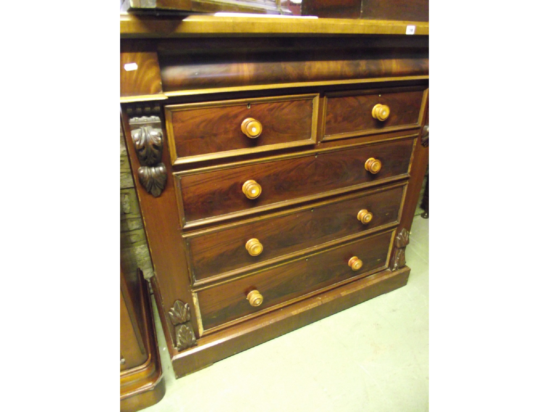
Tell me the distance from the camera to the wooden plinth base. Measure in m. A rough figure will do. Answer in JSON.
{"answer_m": 1.6}
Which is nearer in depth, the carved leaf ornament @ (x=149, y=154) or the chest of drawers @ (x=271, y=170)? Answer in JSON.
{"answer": "carved leaf ornament"}
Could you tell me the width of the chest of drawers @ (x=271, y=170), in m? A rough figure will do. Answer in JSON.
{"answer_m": 1.2}
